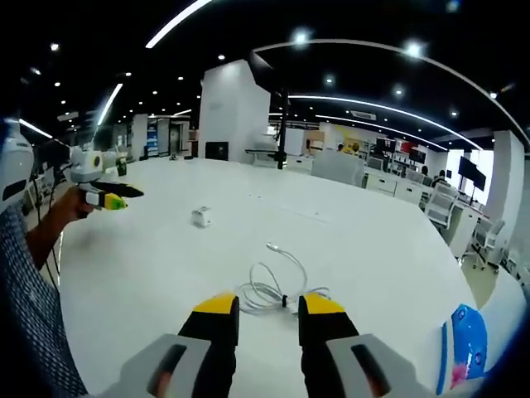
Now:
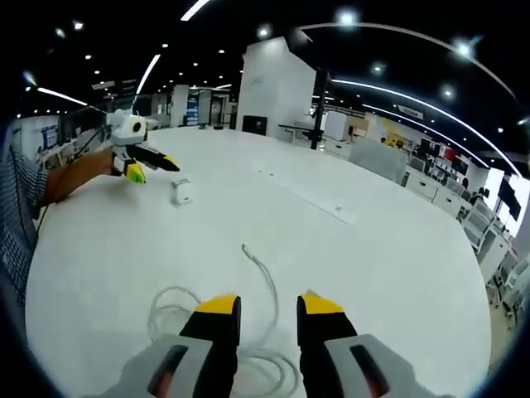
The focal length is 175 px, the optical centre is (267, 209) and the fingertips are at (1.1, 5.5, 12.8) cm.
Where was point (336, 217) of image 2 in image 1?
[319, 221]
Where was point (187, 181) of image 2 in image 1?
[206, 208]
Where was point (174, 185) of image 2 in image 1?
[198, 212]
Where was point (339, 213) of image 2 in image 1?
[319, 218]
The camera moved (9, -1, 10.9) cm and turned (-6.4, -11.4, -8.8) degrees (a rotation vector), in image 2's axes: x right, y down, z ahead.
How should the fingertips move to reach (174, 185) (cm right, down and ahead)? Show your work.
Match in image 1: (198, 212)
Lens distortion: too large to triangulate
Depth ≈ 27.3 cm
Right of the camera ≈ -16.2 cm
Down from the camera ≈ -4.2 cm
From the fingertips = (right, down, depth) - fingertips = (-16.2, -4.2, 27.3) - (1.1, 5.5, 12.8) = (-17.3, -9.7, 14.5) cm
Between the fingers? no
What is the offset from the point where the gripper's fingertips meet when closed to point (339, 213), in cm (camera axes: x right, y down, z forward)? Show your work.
Match in image 1: (319, 218)
Lens distortion: too large to triangulate
Depth ≈ 33.0 cm
Right of the camera ≈ 14.6 cm
Down from the camera ≈ 0.8 cm
From the fingertips = (right, down, depth) - fingertips = (14.6, 0.8, 33.0) - (1.1, 5.5, 12.8) = (13.5, -4.7, 20.2) cm
Between the fingers? no
